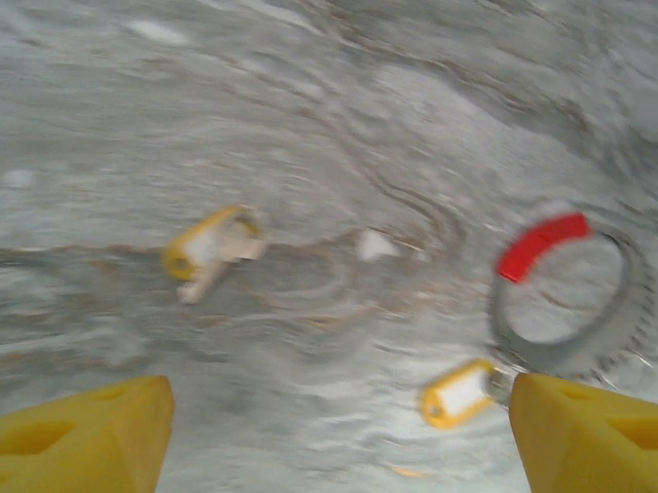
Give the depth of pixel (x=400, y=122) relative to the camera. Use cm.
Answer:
Estimated at 25.6 centimetres.
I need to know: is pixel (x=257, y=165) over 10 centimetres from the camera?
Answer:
yes
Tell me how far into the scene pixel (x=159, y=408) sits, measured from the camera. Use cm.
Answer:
About 8.9 centimetres.
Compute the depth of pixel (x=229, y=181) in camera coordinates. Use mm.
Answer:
The camera is 216 millimetres from pixel (x=229, y=181).
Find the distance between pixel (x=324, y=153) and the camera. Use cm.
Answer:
23.5 centimetres, roughly.
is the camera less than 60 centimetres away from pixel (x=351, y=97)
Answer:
yes
